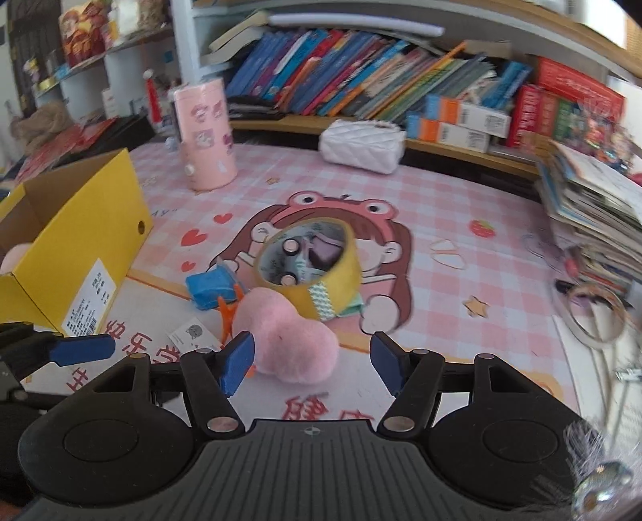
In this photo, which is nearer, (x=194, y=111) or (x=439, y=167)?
(x=194, y=111)

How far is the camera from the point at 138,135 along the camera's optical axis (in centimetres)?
63.7

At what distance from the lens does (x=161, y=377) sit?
0.081m

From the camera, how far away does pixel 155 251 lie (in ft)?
1.050

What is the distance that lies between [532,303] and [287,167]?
0.394m

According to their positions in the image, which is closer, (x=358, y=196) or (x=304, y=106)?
(x=358, y=196)

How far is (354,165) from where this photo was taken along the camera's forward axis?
1.424 ft

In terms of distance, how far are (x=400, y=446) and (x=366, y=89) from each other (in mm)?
575

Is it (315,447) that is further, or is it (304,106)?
(304,106)

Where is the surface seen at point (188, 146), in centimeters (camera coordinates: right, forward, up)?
(-16.9, 36.7, 16.6)

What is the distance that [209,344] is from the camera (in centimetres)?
21.4

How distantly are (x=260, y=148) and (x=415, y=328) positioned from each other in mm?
441

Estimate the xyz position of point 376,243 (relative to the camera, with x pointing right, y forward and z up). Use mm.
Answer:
(70, 317, 25)

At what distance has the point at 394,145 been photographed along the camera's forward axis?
0.395 m

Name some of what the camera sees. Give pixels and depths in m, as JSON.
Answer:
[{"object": "plush", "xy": [289, 341], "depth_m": 0.181}]

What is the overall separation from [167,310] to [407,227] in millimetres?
274

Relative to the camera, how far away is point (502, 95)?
1.238 feet

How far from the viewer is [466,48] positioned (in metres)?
0.363
